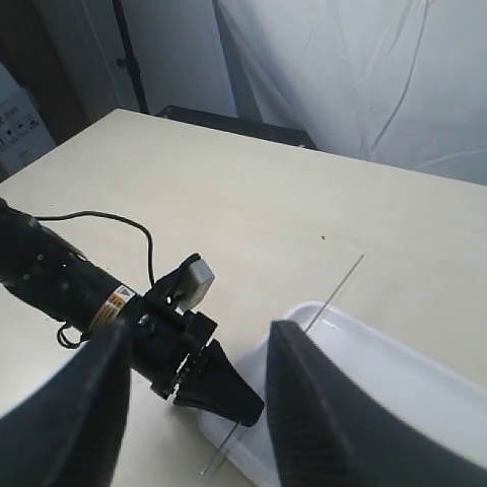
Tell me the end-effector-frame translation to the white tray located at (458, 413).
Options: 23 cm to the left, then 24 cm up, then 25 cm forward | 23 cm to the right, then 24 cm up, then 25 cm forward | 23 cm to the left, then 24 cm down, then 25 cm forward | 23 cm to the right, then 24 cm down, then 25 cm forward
23 cm to the right, then 24 cm down, then 25 cm forward
